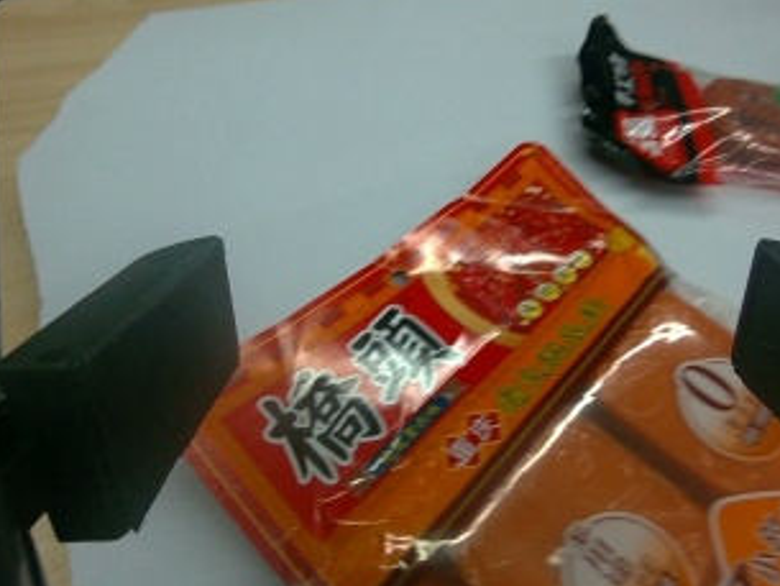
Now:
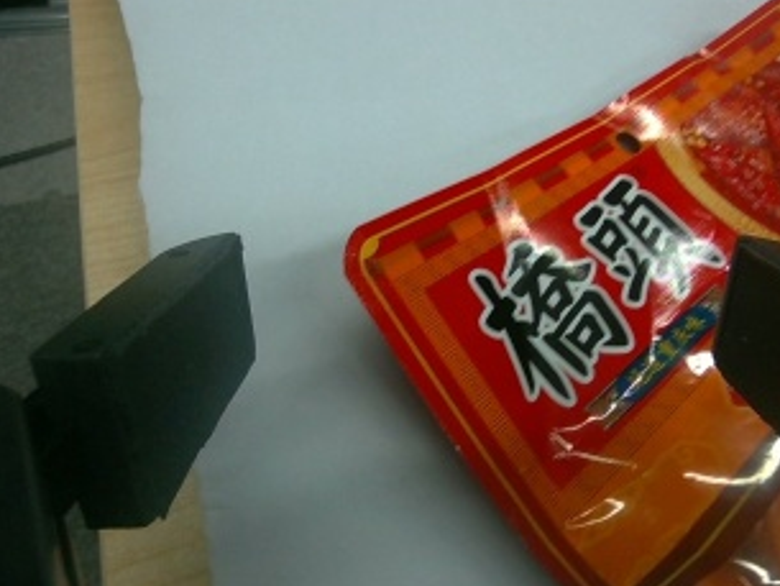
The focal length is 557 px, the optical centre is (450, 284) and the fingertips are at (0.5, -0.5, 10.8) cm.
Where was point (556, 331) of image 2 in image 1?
[326, 431]
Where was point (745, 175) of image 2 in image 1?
[490, 288]
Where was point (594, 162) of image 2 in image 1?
[369, 299]
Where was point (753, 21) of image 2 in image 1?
[503, 166]
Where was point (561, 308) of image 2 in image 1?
[331, 414]
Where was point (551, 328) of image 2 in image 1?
[322, 430]
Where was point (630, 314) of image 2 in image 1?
[384, 410]
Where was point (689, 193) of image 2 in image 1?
[443, 310]
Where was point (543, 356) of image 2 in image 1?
[315, 451]
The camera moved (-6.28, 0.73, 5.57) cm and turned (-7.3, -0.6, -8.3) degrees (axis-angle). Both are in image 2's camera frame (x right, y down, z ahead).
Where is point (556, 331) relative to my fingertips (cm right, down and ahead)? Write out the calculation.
In image 1: (326, 431)
Lens distortion: small
Corrected for the turn = (326, 431) rotated by (7.3, 0.6, 8.3) degrees = (320, 339)
Shift in x = 320 − 556 = -236 px
Pixels from centre = 320 − 450 = -130 px
Depth = (focal length × move right − pixels from centre × move ahead) / shift = (557 × (-6.28) − (-130) × 5.57) / (-236) = (-3497.96 − (-724.1)) / (-236) = -2773.86 / (-236) = 11.8 cm
Right of the camera = (x − centre x) × depth / focal length = (556 − 450) × 11.8 / 557 = 2.2 cm
Down from the camera = (y − centre y) × depth / focal length = (331 − 284) × 11.8 / 557 = 1.0 cm
Offset = (right, down, depth) − fingertips = (2.2, 1.0, 11.8) − (0.5, -0.5, 10.8) = (1.7, 1.5, 1.0) cm
Between the fingers? maybe
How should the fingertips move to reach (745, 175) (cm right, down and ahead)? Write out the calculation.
In image 1: (490, 288)
Lens distortion: small
Corrected for the turn = (490, 288) rotated by (7.3, 0.6, 8.3) degrees = (500, 223)
Shift in x = 500 − 745 = -245 px
Pixels from centre = 500 − 450 = 50 px
Depth = (focal length × move right − pixels from centre × move ahead) / shift = (557 × (-6.28) − 50 × 5.57) / (-245) = (-3497.96 − 278.5) / (-245) = -3776.46 / (-245) = 15.4 cm
Right of the camera = (x − centre x) × depth / focal length = (745 − 450) × 15.4 / 557 = 8.2 cm
Down from the camera = (y − centre y) × depth / focal length = (175 − 284) × 15.4 / 557 = -3.0 cm
Offset = (right, down, depth) − fingertips = (8.2, -3.0, 15.4) − (0.5, -0.5, 10.8) = (7.7, -2.5, 4.6) cm
Between the fingers? no
